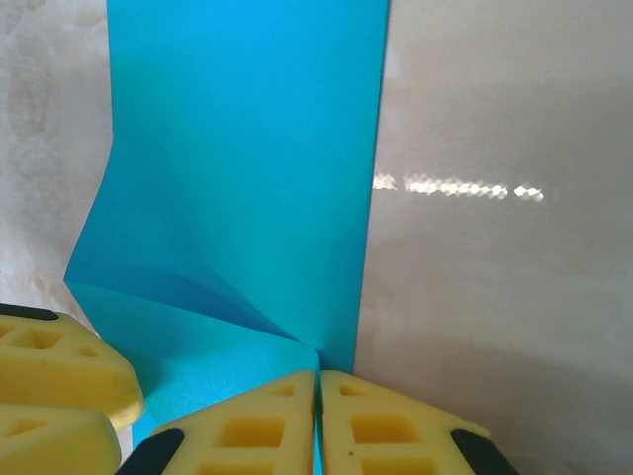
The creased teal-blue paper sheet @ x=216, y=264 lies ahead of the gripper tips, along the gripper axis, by 26 millimeters.
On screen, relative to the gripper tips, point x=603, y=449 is lower.
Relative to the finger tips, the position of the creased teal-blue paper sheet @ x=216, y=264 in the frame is higher.
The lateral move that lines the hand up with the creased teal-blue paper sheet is 29 millimeters to the left.
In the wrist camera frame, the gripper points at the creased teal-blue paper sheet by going up.
